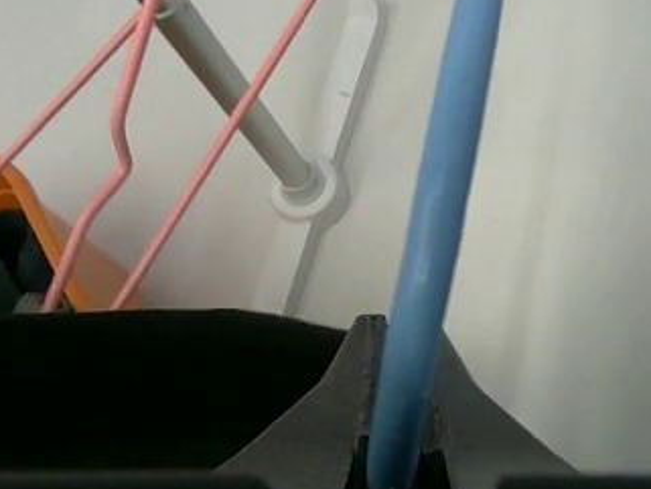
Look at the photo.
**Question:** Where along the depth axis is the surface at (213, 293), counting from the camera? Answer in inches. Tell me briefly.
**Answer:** Roughly 25.4 in.

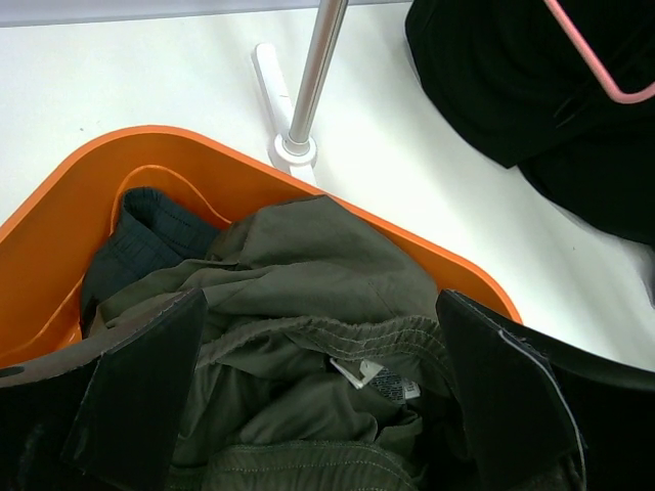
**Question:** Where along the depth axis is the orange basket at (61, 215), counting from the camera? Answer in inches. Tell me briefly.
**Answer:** Roughly 11.8 in.

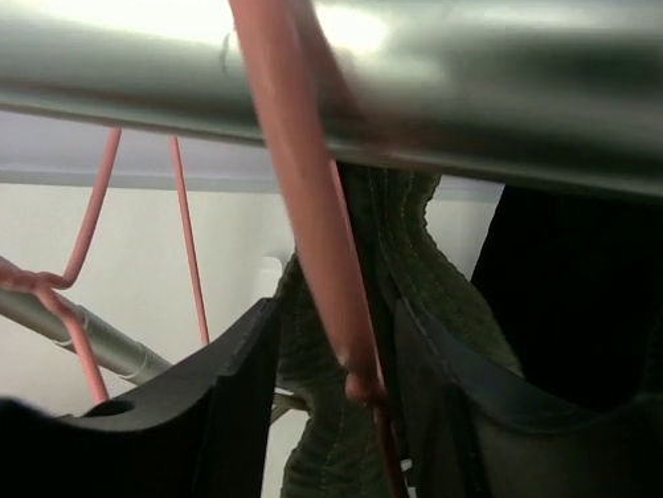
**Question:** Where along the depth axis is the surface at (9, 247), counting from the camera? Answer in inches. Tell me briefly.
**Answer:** Roughly 27.6 in.

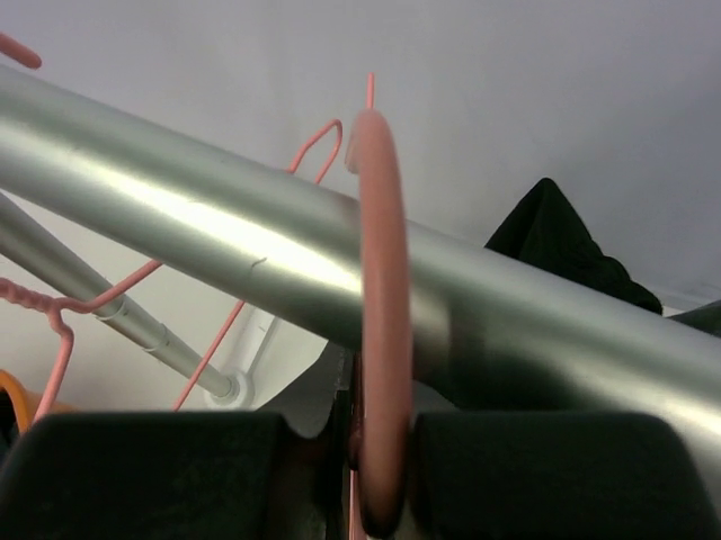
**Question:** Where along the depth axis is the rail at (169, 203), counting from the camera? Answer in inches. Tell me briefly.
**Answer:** Roughly 3.6 in.

